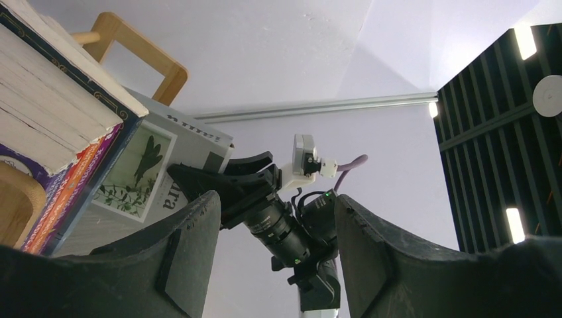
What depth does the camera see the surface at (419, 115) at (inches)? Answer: Approx. 39.4 in.
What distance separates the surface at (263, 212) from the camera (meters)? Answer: Approx. 0.350 m.
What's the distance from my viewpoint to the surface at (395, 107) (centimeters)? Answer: Approx. 100.5 cm.
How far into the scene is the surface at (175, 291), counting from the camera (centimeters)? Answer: Approx. 8.3 cm.
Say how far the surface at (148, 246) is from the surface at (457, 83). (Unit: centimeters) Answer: Approx. 320.1 cm.
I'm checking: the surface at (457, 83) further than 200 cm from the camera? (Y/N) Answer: Y.
